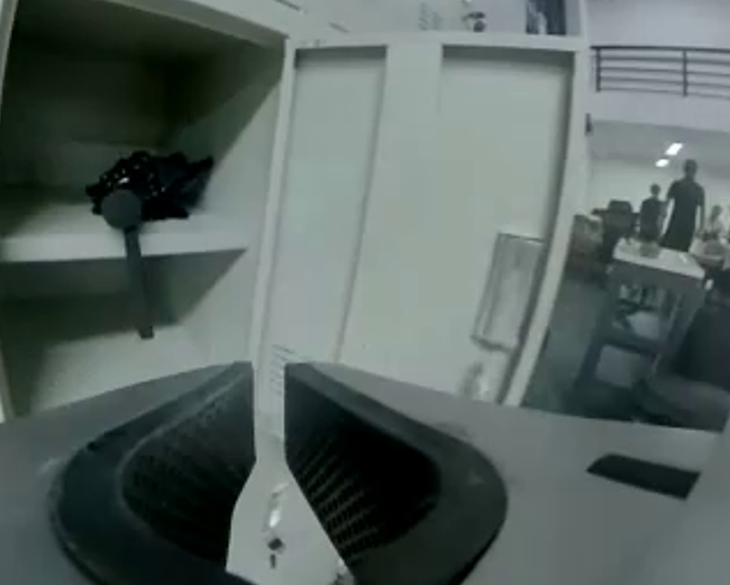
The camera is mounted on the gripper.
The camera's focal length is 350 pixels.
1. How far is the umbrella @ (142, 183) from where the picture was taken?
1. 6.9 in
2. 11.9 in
2.
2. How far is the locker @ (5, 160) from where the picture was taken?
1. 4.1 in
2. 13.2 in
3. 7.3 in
2.
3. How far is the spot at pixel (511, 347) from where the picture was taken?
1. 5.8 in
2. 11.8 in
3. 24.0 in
2.
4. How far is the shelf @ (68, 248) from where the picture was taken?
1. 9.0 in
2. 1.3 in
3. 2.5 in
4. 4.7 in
1.
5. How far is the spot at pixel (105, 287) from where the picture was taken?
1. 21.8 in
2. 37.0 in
1.
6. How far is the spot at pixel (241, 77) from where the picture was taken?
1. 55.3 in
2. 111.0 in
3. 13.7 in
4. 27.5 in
3.
